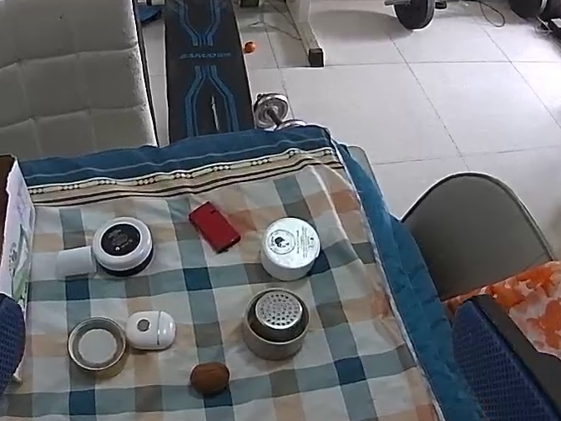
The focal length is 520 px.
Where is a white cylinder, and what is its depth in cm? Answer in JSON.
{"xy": [290, 244], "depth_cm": 59.0}
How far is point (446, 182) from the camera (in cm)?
64.0
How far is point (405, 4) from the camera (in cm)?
236.8
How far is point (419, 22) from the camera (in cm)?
233.1
